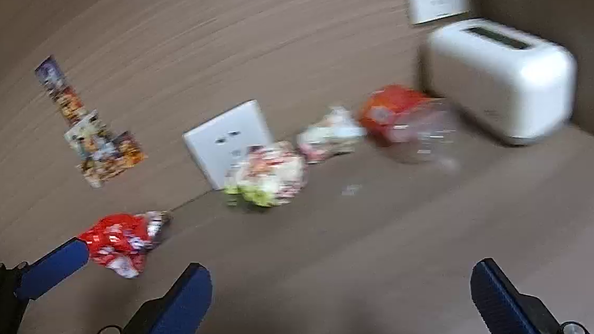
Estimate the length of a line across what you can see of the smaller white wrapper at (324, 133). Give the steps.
Physical span: about 4.5 cm
Edge pixels: (317, 121), (339, 155)
Span in pixels = sqrt((339 - 317)^2 + (155 - 121)^2) = 40 px
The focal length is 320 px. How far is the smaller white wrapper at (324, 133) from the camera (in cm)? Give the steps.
Distance from the camera = focal length * physical span / span in pixels = 320 * 4.5 / 40 = 36.0 cm
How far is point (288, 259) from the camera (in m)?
0.281
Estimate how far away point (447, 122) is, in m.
0.323
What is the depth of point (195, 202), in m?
0.371
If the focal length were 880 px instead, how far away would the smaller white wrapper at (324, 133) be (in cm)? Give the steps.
Distance from the camera = focal length * physical span / span in pixels = 880 * 4.5 / 40 = 99.0 cm
